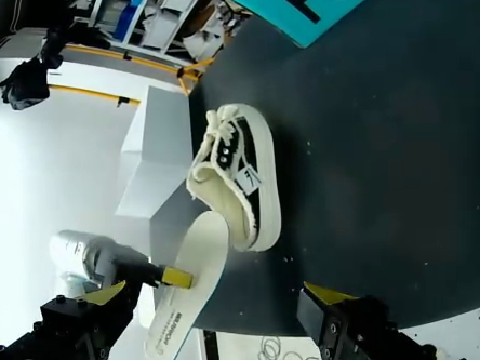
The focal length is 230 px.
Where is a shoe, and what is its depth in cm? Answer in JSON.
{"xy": [232, 178], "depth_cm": 29.7}
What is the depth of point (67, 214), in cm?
138.9
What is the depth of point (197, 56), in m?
2.178
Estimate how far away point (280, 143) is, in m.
0.333
